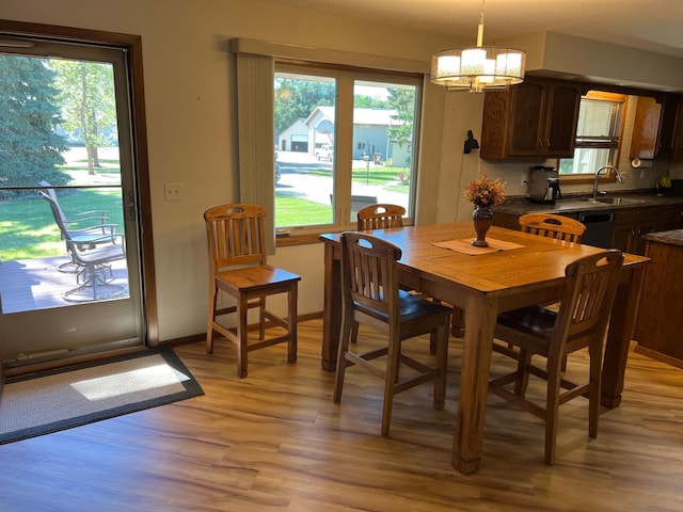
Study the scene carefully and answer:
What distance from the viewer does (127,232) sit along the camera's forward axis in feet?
10.6

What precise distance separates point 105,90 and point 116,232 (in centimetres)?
89

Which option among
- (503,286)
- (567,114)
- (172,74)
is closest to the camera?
(503,286)

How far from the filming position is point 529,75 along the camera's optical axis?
4348 mm

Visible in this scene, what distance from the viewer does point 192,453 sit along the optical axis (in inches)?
91.3

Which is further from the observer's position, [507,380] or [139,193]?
[139,193]

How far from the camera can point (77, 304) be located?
3164 millimetres

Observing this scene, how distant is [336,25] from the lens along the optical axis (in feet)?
12.0

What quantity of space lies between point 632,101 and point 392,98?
3.50m

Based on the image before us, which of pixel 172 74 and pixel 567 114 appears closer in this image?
pixel 172 74

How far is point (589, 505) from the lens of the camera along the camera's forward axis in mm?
2055

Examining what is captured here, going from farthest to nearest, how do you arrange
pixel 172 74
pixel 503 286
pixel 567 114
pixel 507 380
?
1. pixel 567 114
2. pixel 172 74
3. pixel 507 380
4. pixel 503 286

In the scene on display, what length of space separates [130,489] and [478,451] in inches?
60.3

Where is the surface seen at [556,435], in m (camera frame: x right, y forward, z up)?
(1.08, 2.44, -0.90)

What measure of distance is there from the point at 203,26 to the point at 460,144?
2480mm

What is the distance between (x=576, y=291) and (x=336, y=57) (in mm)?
2444

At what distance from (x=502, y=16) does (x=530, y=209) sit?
1718mm

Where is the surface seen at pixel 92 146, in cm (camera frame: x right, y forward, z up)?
(-155, 303, 68)

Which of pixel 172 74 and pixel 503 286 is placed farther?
pixel 172 74

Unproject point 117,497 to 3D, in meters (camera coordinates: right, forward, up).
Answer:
(-0.92, 2.01, -1.00)

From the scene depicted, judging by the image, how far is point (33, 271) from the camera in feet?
9.87

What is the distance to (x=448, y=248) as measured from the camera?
9.18ft

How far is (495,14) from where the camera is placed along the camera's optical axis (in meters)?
3.51
